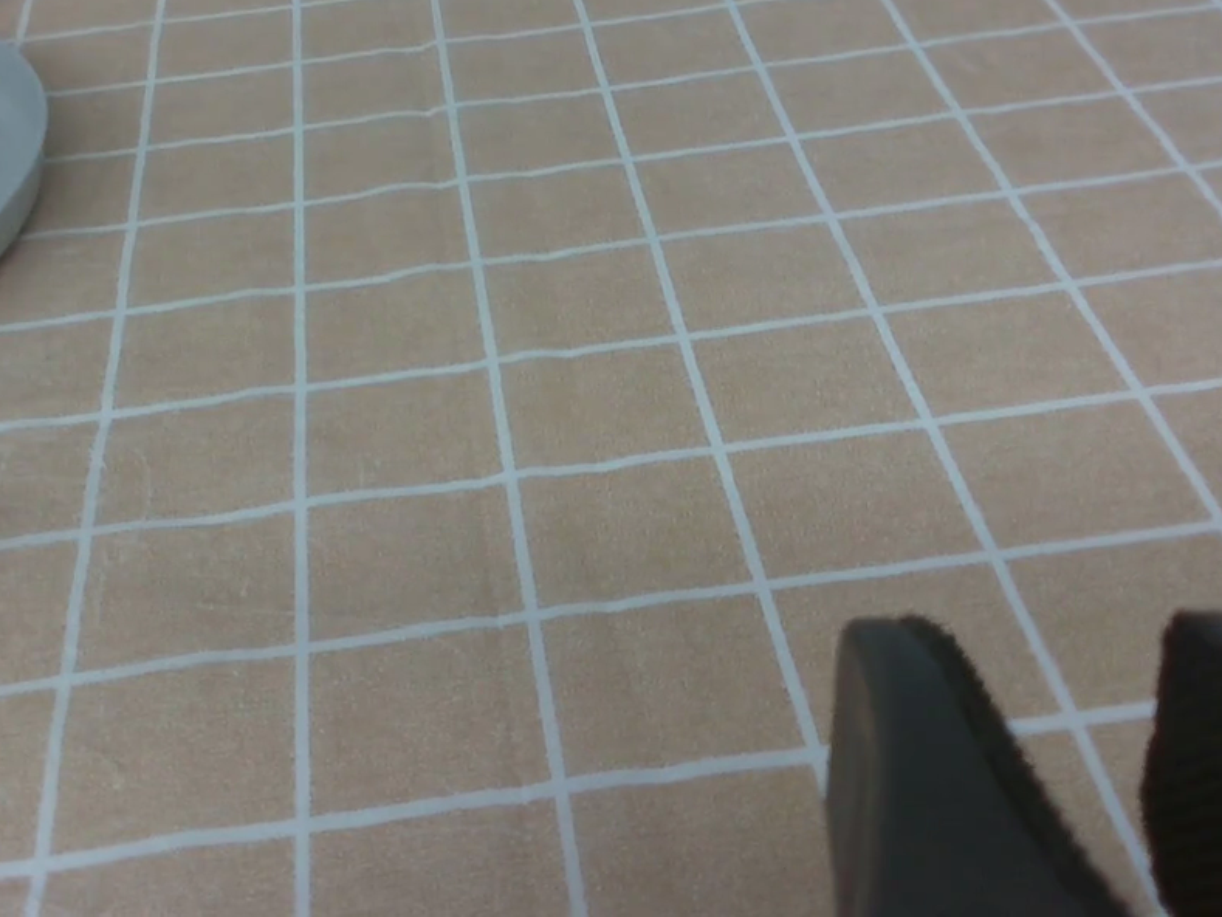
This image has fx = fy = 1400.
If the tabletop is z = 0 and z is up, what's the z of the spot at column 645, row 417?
0.0 cm.
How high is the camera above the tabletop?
23.3 cm.
